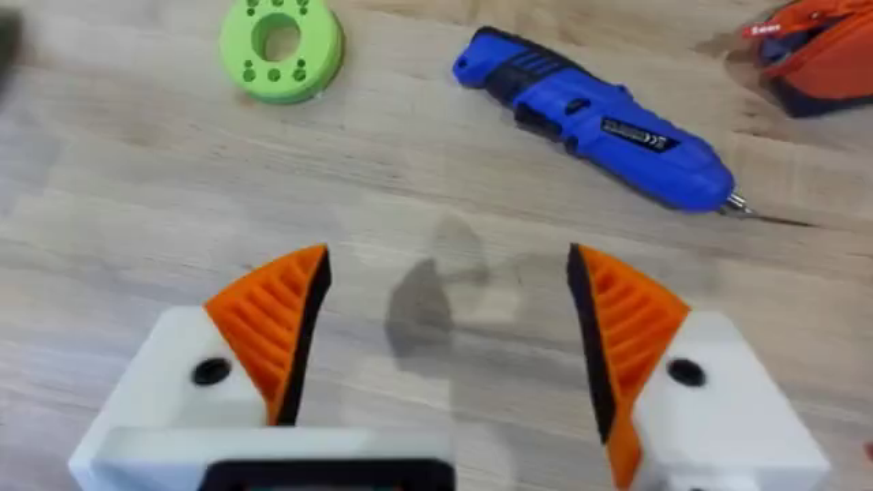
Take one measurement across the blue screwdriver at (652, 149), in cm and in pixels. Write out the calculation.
Real size ≈ 25.9 cm
Edge pixels: (466, 48), (788, 224)
Size in pixels = sqrt((788 - 466)^2 + (224 - 48)^2) = 367 px
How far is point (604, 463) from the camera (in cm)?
35.1
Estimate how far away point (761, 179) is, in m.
0.36
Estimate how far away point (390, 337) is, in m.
0.37
